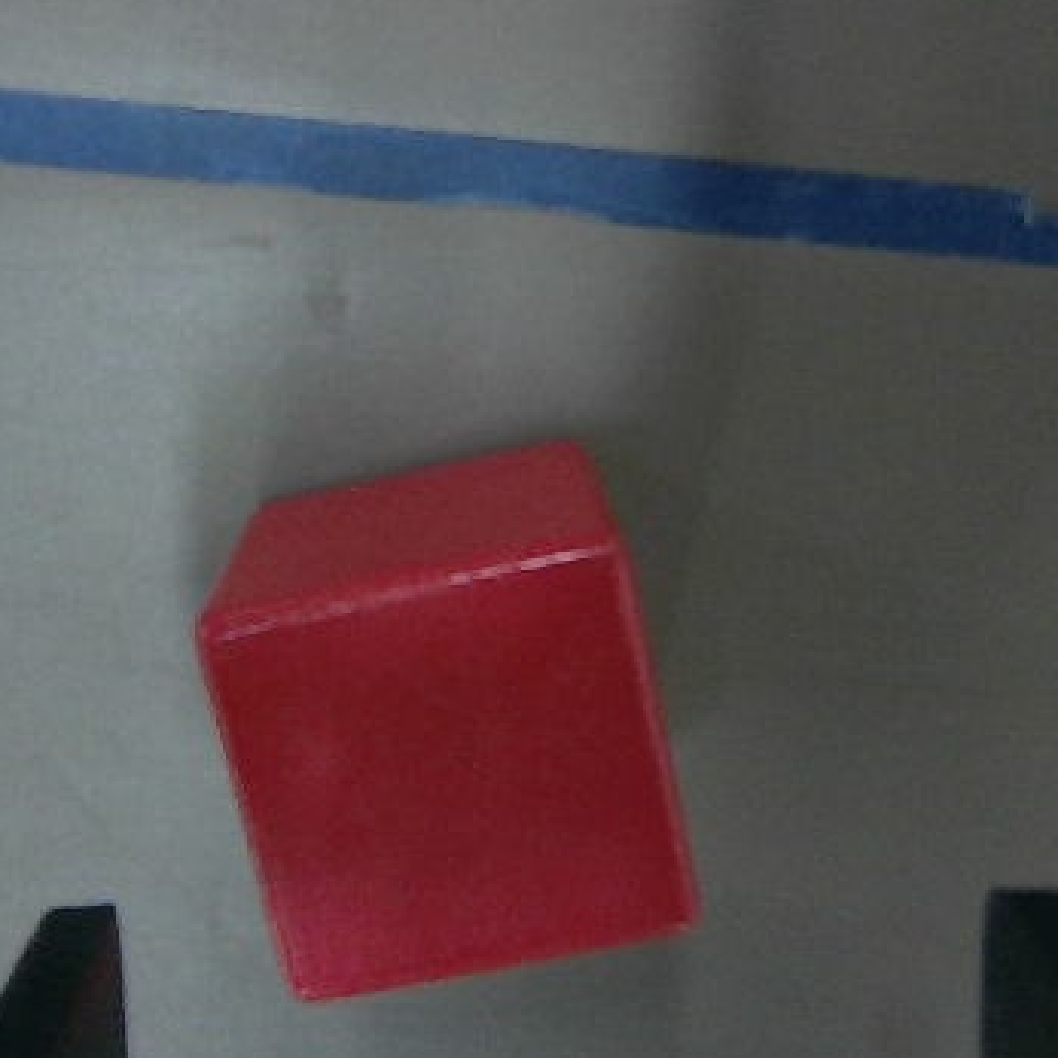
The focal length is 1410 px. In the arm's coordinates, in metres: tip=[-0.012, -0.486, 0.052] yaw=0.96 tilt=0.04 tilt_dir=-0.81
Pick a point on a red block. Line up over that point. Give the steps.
Red block: at (452, 727)
Going straight down, the gripper lands at: (541, 926)
Error right in the image ≈ -0.010 m
Error up in the image ≈ 0.025 m
Image right, in the arm's axes = (cos(yaw), sin(yaw)) = (cos(0.96), sin(0.96)) = (0.574, 0.819)
Image up, in the arm's axes = (-sin(yaw), cos(yaw)) = (-0.819, 0.574)
Move = error right × image right + error up × image up = -0.010 × (0.574, 0.819) + 0.025 × (-0.819, 0.574) = (-0.026, 0.006) m
Goal = tip + move = (-0.012, -0.486) + (-0.026, 0.006) = (-0.038, -0.480) m
Distance to move = √((-0.026)² + 0.006²) = 0.027 m
Lined up before moving (within 0.02 m)? 0.027 ≥ 0.02, so no
